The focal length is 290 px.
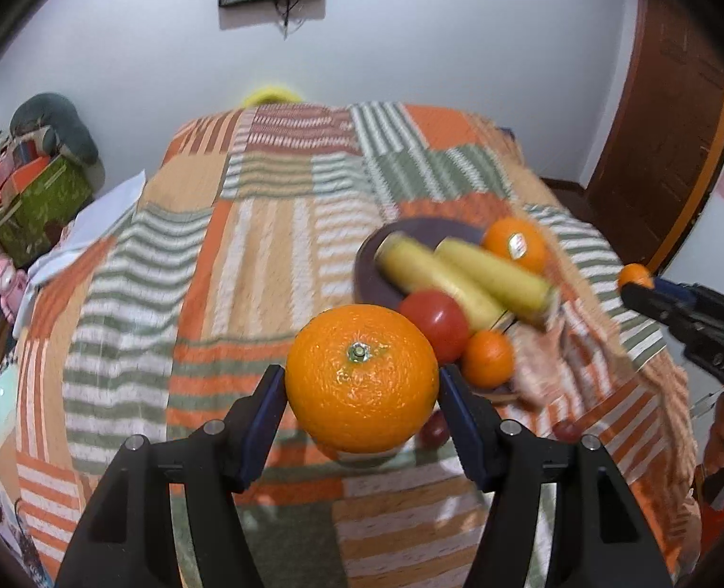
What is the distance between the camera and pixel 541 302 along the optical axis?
176mm

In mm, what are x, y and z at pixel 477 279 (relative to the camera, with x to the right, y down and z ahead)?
(88, -11, 211)

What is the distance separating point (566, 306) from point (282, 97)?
1.211 meters

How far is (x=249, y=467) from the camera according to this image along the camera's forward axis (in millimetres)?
64

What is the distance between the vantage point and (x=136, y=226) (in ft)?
0.763

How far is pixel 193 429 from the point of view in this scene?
153 mm

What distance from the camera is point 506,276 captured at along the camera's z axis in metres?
0.198

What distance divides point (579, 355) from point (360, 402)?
233 mm

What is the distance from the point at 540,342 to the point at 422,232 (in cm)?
15.0

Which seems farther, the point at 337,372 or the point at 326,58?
the point at 326,58

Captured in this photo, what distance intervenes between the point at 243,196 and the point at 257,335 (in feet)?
0.647

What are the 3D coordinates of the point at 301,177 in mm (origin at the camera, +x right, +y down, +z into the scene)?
(-79, -150, 351)

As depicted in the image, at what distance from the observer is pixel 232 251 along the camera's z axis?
24.8 cm

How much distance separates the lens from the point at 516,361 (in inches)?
6.58

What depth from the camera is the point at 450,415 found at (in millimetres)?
92

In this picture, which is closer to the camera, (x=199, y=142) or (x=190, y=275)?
(x=190, y=275)

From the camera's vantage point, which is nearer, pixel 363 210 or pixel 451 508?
pixel 451 508

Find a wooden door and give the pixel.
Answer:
[672, 132]
